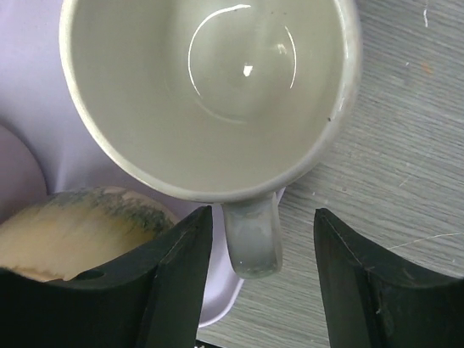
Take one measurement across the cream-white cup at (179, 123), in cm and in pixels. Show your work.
Actual size ~ 7.3 cm
Edge pixels: (84, 123), (344, 123)
Apparent size = 344 - 84 = 260 px
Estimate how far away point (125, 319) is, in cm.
5.9
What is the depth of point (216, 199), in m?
0.103
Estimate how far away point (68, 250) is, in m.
0.119
